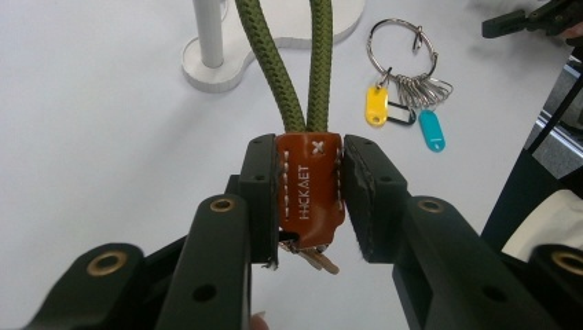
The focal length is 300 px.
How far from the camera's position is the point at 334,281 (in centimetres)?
25.1

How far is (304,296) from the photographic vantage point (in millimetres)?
243

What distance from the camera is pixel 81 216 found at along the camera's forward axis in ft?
0.76

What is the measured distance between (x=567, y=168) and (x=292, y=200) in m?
1.52

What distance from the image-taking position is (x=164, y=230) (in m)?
0.24

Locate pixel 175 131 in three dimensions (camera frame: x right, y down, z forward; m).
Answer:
(-0.104, -0.030, 0.266)

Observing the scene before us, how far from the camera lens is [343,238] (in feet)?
0.87

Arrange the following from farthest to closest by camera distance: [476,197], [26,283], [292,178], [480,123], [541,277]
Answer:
1. [480,123]
2. [476,197]
3. [26,283]
4. [292,178]
5. [541,277]

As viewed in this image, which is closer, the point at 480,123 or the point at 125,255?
the point at 125,255

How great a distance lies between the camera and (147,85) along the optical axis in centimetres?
27.5

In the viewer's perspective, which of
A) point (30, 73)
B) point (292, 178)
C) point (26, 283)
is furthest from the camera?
point (30, 73)

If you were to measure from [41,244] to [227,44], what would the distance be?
8.92 inches

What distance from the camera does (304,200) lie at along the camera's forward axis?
0.10m

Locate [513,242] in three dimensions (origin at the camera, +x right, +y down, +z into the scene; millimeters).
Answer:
(276, 96, 367)

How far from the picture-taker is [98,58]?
0.28 meters

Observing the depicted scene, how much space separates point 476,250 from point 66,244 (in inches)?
10.48

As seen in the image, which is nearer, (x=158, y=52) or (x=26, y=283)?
(x=26, y=283)

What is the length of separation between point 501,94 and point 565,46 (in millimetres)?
156

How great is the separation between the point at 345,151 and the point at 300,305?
0.18 meters

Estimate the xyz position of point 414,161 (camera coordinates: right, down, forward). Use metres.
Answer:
(0.125, -0.004, 0.303)

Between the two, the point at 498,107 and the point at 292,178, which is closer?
the point at 292,178

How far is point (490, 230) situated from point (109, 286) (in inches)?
17.54

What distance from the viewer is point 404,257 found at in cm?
7.6
